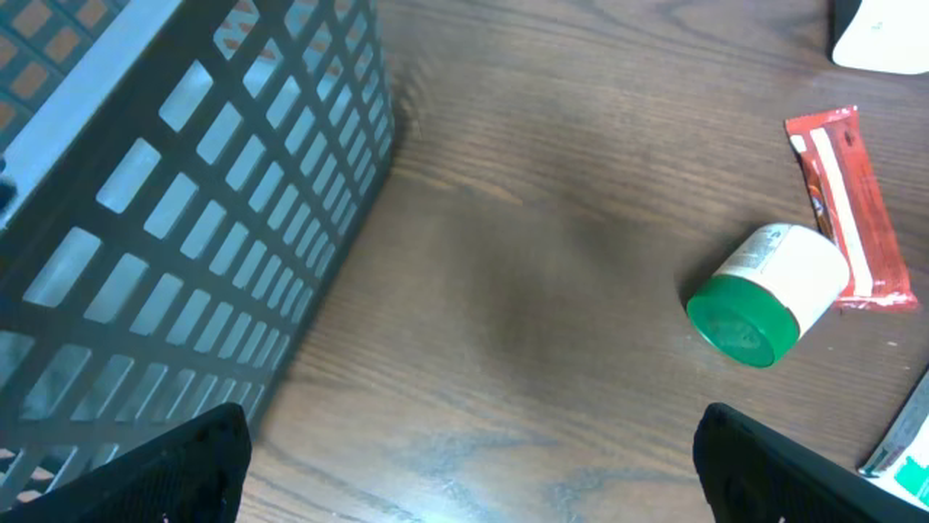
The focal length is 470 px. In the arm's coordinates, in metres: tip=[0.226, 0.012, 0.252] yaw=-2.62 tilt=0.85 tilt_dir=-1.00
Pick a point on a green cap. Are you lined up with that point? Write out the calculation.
Green cap: pixel (741, 317)
Where the gripper would land, going straight down: (487, 449)
Offset right in the picture ≈ 0.163 m
Offset up in the picture ≈ 0.077 m
Picture right, in the arm's axes = (cos(yaw), sin(yaw)) = (cos(-2.62), sin(-2.62)) = (-0.867, -0.498)
Picture up, in the arm's axes = (-sin(yaw), cos(yaw)) = (0.498, -0.867)
Move = offset right × picture right + offset up × picture up = 0.163 × (-0.867, -0.498) + 0.077 × (0.498, -0.867) = (-0.103, -0.148) m
Goal = tip + move = (0.226, 0.012) + (-0.103, -0.148) = (0.123, -0.136) m
Length of the move = √((-0.103)² + (-0.148)²) = 0.180 m
Lined up (within 0.02 m)? 0.180 ≥ 0.02, so no
